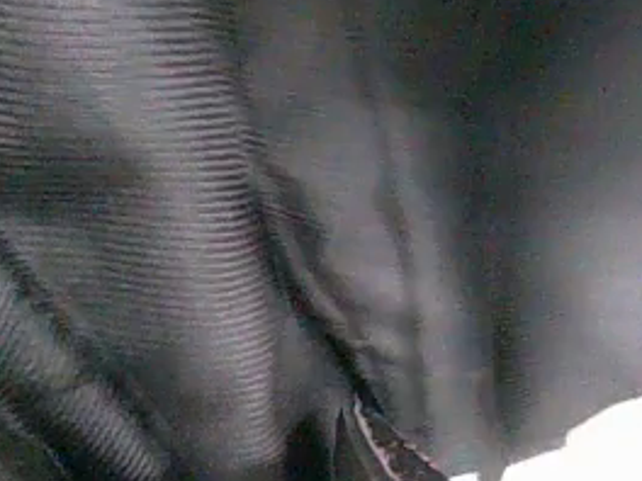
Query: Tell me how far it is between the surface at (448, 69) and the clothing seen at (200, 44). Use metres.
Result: 0.044
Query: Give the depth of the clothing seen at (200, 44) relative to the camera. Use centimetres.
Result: 11.9
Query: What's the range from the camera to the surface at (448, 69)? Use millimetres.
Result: 147
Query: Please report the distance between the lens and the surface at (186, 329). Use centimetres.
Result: 12.4
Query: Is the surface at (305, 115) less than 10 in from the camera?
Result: yes
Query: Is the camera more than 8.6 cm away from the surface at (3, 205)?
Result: yes
